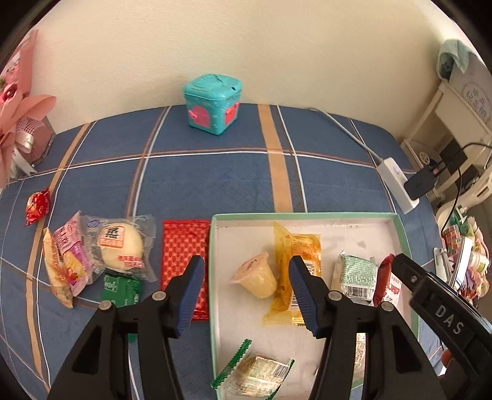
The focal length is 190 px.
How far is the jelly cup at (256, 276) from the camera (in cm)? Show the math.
Actual size ≈ 3.7 cm
Endpoints: (235, 283), (272, 272)
Size in the image = √((272 − 235)² + (283 − 272)²) = 39 px
Distance from the camera = focal length × actual size ÷ size in the image = 190 × 3.7 ÷ 39 = 18.0 cm
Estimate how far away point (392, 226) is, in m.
0.245
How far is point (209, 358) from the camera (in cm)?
15.8
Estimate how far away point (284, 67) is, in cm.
29.0
